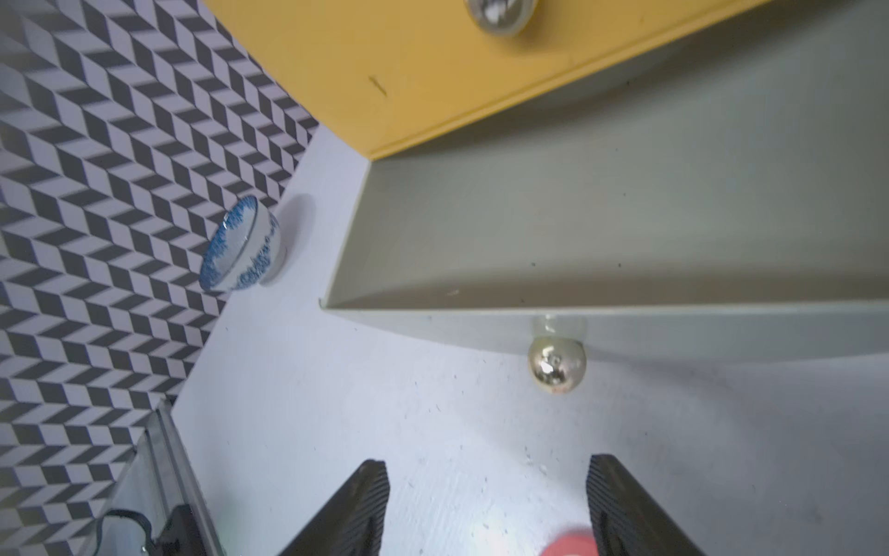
With respect to the grey-green knob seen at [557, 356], the fingertips show up on the left side of the frame.
The yellow drawer seen at [393, 68] sits, compared with the grey-green knob, to the left in the photo.
